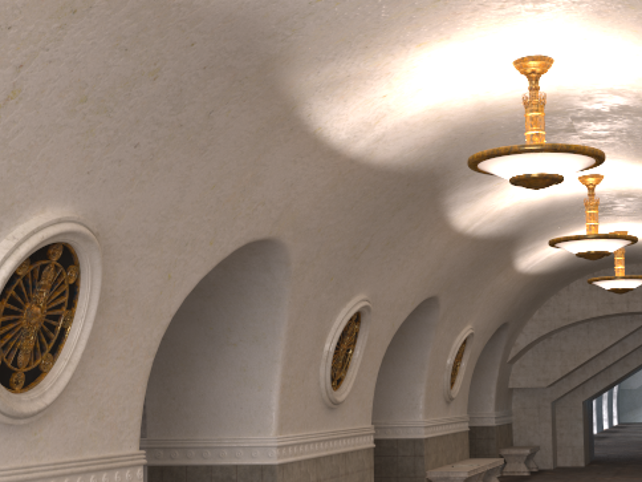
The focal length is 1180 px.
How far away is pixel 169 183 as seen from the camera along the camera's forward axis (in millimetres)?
7592

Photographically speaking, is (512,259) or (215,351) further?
(512,259)

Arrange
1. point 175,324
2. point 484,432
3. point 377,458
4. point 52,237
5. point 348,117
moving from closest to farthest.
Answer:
1. point 52,237
2. point 348,117
3. point 175,324
4. point 377,458
5. point 484,432

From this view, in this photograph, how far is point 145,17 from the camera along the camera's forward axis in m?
6.08

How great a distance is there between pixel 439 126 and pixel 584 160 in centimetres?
186

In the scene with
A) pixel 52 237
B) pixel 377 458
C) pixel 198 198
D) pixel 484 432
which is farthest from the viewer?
pixel 484 432

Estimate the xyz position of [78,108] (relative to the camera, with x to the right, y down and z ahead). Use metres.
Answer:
(-1.25, -0.68, 6.29)

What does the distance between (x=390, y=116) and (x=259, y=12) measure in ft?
8.78

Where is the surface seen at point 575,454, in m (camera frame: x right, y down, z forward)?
(5.40, 4.54, 24.49)

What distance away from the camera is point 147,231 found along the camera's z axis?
769 cm

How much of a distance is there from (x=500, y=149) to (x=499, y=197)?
201 inches

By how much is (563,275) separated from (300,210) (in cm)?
1237

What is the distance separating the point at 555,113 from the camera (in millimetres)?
10245

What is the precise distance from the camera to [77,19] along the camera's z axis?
575 centimetres

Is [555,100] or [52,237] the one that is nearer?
[52,237]

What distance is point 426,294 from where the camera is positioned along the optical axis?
14.7m

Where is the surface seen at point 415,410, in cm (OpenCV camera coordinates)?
(134, 241, 1655)

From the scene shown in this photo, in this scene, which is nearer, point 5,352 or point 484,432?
point 5,352

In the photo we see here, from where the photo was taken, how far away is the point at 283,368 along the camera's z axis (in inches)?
429

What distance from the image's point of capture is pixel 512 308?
20.4 meters

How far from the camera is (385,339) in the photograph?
45.8 ft

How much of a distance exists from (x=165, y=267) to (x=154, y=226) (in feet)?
1.60

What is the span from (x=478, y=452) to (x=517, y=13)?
15.6 meters
